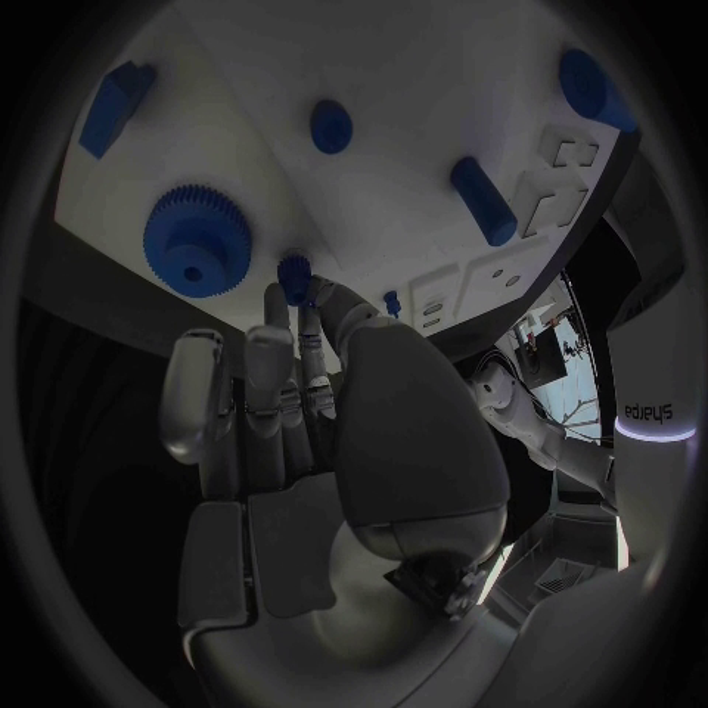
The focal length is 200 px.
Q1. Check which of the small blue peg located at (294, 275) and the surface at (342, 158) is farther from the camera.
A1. Farther: the small blue peg located at (294, 275)

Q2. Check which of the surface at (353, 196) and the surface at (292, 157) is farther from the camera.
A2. Farther: the surface at (353, 196)

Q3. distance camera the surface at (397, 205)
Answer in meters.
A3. That's 0.092 m.

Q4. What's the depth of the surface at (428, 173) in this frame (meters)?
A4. Looks like 0.077 m.

